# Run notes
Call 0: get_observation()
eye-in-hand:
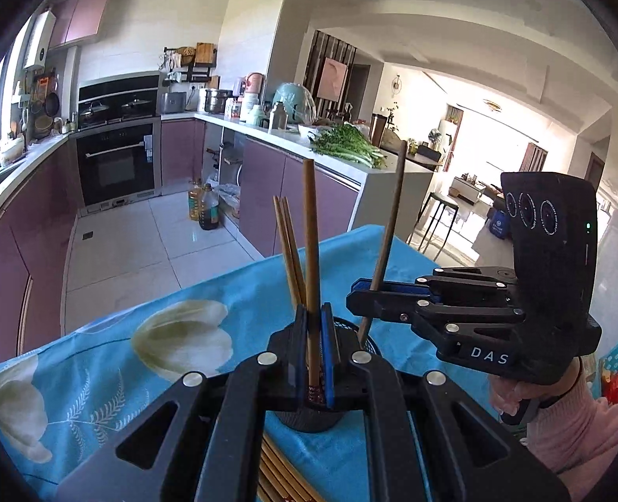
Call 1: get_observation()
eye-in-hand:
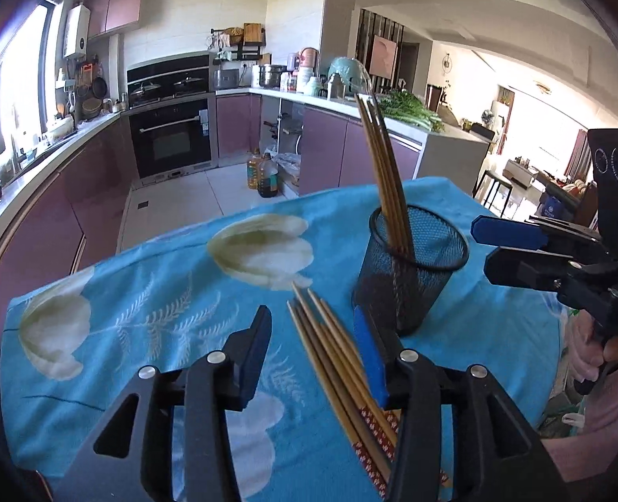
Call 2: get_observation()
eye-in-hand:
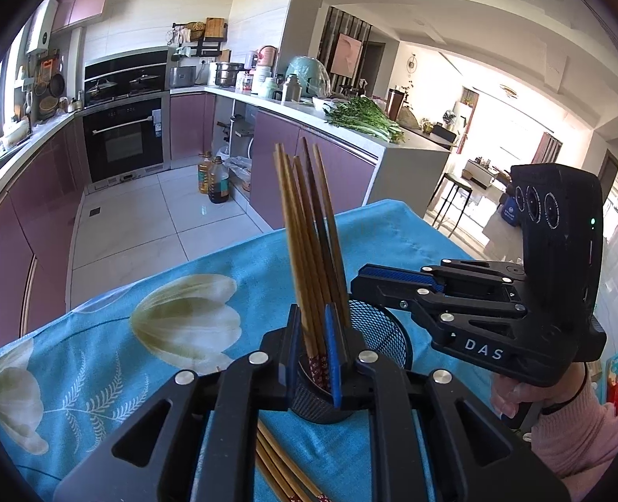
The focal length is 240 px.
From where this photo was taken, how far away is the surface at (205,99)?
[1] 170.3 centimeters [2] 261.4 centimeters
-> [1] 170.3 centimeters
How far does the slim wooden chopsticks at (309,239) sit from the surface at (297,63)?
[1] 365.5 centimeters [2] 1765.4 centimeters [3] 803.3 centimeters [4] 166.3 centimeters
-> [4] 166.3 centimeters
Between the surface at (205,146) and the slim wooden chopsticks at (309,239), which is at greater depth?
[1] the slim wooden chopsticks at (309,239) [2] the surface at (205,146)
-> [2] the surface at (205,146)
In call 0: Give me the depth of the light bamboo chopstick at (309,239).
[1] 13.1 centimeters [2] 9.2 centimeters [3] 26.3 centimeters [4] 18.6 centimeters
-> [1] 13.1 centimeters
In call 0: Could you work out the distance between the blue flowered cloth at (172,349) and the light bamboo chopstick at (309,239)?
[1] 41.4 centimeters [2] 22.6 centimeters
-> [2] 22.6 centimeters
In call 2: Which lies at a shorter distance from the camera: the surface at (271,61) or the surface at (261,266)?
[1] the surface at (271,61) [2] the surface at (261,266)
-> [2] the surface at (261,266)
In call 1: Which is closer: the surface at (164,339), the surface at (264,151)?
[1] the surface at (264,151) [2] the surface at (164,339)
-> [2] the surface at (164,339)
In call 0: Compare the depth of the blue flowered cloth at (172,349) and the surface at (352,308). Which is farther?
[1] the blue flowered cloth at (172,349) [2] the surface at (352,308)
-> [1] the blue flowered cloth at (172,349)
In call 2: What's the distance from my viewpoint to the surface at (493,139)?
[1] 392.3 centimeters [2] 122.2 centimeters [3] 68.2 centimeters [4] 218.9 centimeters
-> [1] 392.3 centimeters
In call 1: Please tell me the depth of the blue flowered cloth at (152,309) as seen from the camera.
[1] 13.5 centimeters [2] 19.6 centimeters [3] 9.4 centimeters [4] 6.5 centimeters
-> [2] 19.6 centimeters
